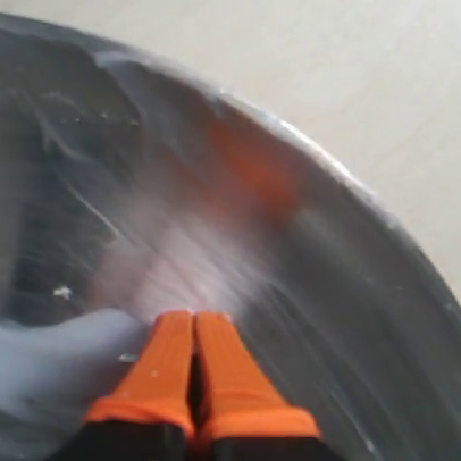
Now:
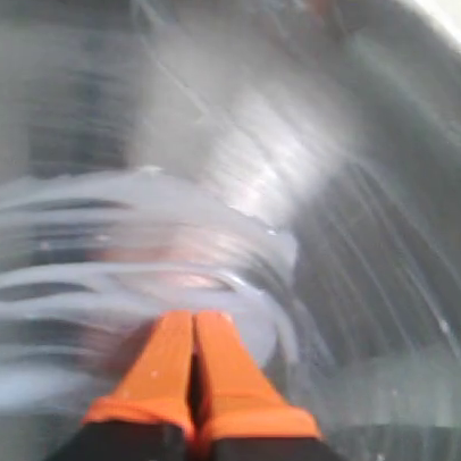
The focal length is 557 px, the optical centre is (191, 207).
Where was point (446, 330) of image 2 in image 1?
[373, 450]
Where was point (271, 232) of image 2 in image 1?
hidden
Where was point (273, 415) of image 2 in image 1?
on the gripper
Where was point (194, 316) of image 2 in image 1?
moved
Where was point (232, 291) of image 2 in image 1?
hidden
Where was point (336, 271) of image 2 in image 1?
hidden
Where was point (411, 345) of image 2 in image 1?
out of view
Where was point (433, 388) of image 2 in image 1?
out of view
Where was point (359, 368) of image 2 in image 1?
out of view
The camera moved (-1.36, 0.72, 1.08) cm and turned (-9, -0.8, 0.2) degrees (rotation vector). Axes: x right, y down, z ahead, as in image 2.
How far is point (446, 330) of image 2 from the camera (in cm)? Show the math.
Same point in image 1: (373, 450)
Lens distortion: small
Without the rotation = (373, 450) rotated by (9, 0.8, -0.2) degrees = (372, 352)
Shift in x = 372 - 446 = -74 px
Pixels from centre = 372 - 191 = 181 px
Depth = (focal length · move right - pixels from centre · move ahead) / shift = (557 · (-1.36) - 181 · 1.08) / (-74) = (-757.52 - 195.48) / (-74) = -953 / (-74) = 12.9 cm
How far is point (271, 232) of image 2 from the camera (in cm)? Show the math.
Same point in image 1: hidden, so can't triangulate
Estimated depth ≈ 11.5 cm
